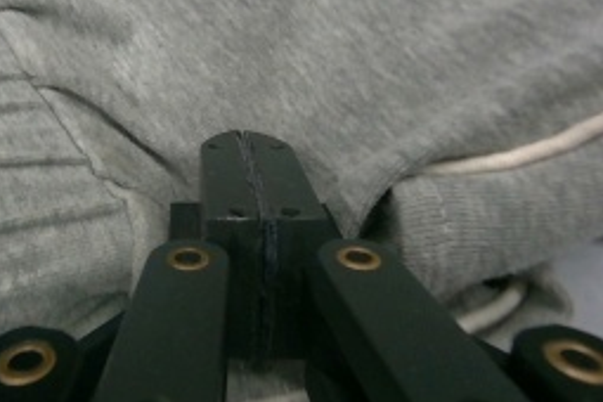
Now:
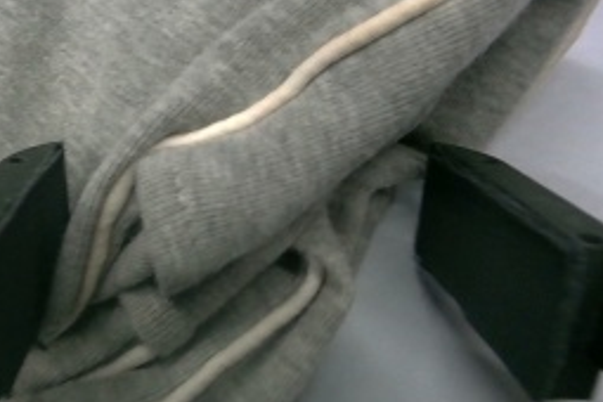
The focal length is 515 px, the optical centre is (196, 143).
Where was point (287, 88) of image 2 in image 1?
[564, 140]
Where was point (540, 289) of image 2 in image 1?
on the gripper
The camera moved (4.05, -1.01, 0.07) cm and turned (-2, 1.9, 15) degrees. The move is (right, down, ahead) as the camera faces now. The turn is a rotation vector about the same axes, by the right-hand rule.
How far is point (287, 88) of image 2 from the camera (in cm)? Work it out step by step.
In image 1: (564, 140)
Lens distortion: small
Without the rotation = (564, 140) rotated by (2, -1.9, -15) degrees = (525, 31)
Parallax in x = 525 − 287 = 238 px
Pixels from centre = 525 − 196 = 329 px
Depth = (focal length × move right − pixels from centre × move ahead) ÷ parallax = (515 × 4.05 − 329 × 0.07) ÷ 238 = (2085.75 − 23.03) ÷ 238 = 2062.72 ÷ 238 = 8.7 cm
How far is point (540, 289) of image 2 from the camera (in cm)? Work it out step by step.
In image 1: it moves with the camera, so can't triangulate
Depth by eye ≈ 6.5 cm
